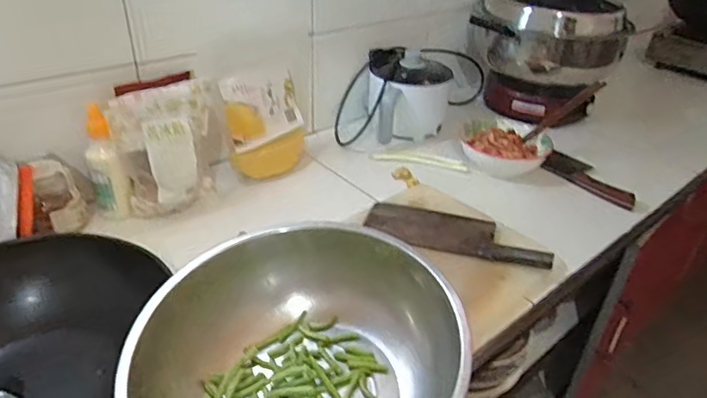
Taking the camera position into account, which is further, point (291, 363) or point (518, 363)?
point (518, 363)

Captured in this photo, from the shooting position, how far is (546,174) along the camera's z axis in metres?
0.981

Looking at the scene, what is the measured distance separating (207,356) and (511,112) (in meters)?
0.873

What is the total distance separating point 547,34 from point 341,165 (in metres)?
0.538

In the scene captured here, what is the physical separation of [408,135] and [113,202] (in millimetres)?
553

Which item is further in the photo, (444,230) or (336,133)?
(336,133)

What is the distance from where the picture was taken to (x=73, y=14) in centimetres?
73.2

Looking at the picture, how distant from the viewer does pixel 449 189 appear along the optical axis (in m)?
0.994

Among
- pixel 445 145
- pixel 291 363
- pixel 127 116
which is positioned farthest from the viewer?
pixel 445 145

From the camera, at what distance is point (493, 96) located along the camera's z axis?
3.926ft

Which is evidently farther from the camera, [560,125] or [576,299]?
[560,125]

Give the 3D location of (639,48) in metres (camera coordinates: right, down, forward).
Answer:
(1.028, -0.541, 1.803)

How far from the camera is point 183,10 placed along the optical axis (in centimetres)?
77.1

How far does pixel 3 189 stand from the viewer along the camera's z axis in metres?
0.671

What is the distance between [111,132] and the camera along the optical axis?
0.737 meters

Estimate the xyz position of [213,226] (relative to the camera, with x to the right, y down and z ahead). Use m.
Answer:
(-0.243, 0.047, 0.909)

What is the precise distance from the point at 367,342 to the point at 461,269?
0.189 metres

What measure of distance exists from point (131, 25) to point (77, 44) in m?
0.077

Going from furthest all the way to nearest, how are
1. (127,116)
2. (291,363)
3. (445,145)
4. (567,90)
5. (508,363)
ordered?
(567,90) → (445,145) → (508,363) → (127,116) → (291,363)

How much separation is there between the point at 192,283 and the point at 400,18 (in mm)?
745

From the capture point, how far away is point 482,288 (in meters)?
0.688

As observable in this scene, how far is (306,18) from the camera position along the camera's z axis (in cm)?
94.4

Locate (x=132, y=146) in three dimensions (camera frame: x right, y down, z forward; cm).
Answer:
(-31.4, -7.6, 74.8)
